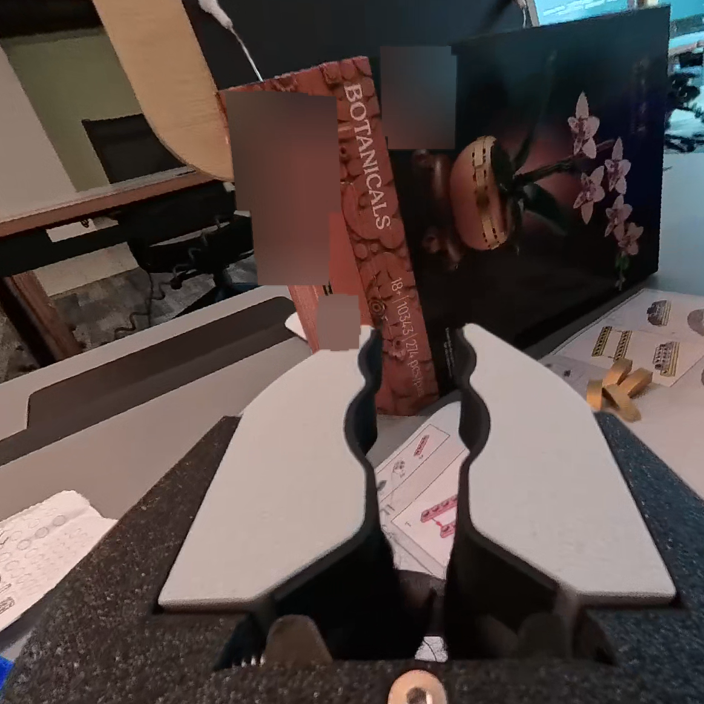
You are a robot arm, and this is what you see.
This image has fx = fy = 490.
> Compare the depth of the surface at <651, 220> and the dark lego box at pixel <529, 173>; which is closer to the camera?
dark lego box at pixel <529, 173>
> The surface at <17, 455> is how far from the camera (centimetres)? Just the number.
39.4
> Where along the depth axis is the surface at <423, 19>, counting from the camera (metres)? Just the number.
0.371
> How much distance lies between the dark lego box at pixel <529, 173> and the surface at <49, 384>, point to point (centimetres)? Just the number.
47.2
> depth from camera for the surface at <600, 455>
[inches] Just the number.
3.1
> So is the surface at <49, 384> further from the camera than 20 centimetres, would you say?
Yes
